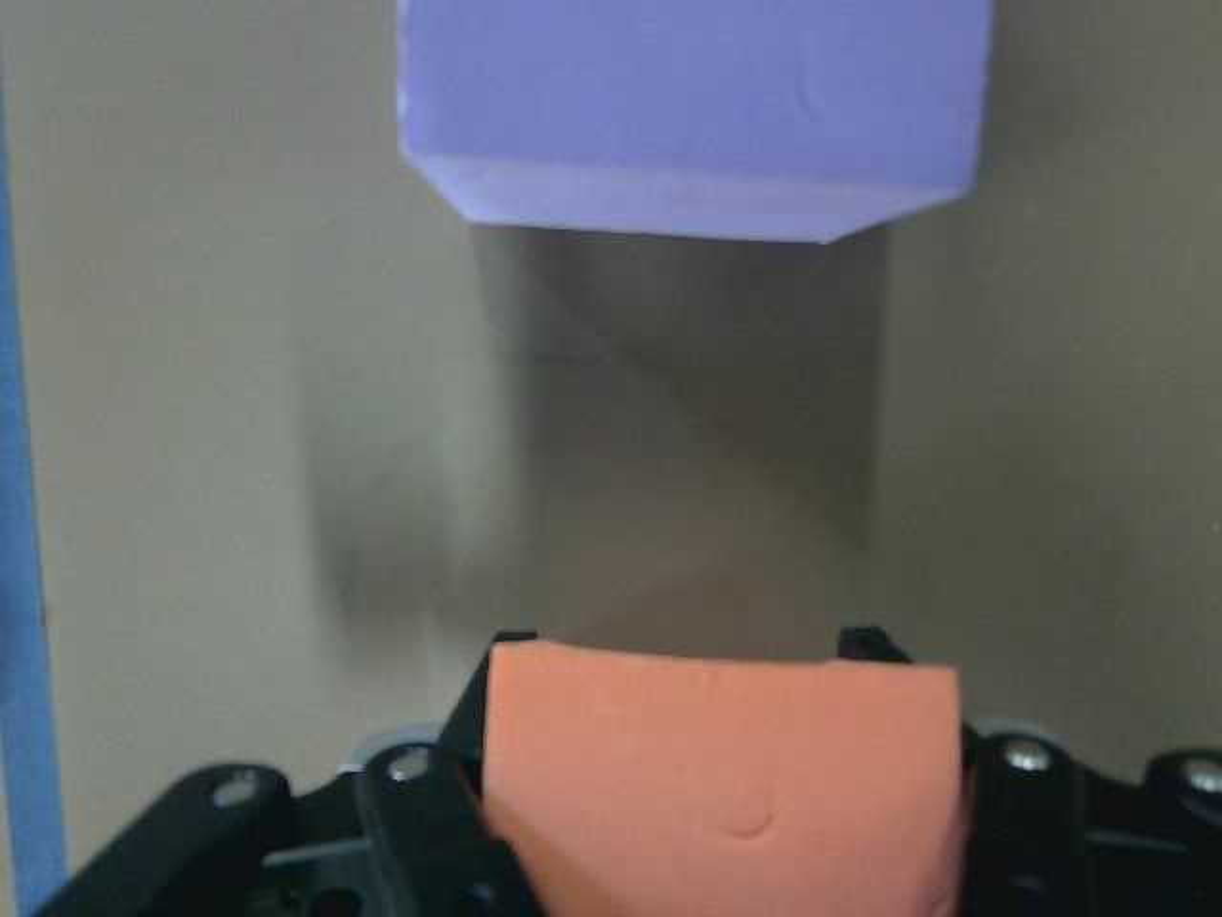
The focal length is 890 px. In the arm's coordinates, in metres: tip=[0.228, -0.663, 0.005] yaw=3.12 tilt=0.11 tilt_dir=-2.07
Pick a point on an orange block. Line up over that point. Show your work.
Orange block: pixel (659, 788)
Spot straight below the gripper: (691, 672)
Offset right in the picture ~ -0.008 m
Offset up in the picture ~ 0.003 m
Picture right, in the arm's axes = (cos(yaw), sin(yaw)) = (cos(3.12), sin(3.12)) = (-1.000, 0.022)
Picture up, in the arm's axes = (-sin(yaw), cos(yaw)) = (-0.022, -1.000)
Move = offset right * picture right + offset up * picture up = -0.008 * (-1.000, 0.022) + 0.003 * (-0.022, -1.000) = (0.008, -0.003) m
New position = tip + move = (0.228, -0.663) + (0.008, -0.003) = (0.236, -0.666) m
Length of the move = sqrt(0.008**2 + (-0.003)**2) = 0.009 m
Lined up before the move (within 0.02 m)? 0.009 < 0.02, so yes
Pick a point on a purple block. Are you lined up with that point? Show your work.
Purple block: pixel (722, 119)
Spot straight below the gripper: (691, 672)
Offset right in the picture ~ -0.002 m
Offset up in the picture ~ 0.081 m
Picture right, in the arm's axes = (cos(yaw), sin(yaw)) = (cos(3.12), sin(3.12)) = (-1.000, 0.022)
Picture up, in the arm's axes = (-sin(yaw), cos(yaw)) = (-0.022, -1.000)
Move = offset right * picture right + offset up * picture up = -0.002 * (-1.000, 0.022) + 0.081 * (-0.022, -1.000) = (0.000, -0.081) m
New position = tip + move = (0.228, -0.663) + (0.000, -0.081) = (0.228, -0.744) m
Length of the move = sqrt(0.000**2 + (-0.081)**2) = 0.081 m
Lined up (within 0.02 m)? 0.081 >= 0.02, so no
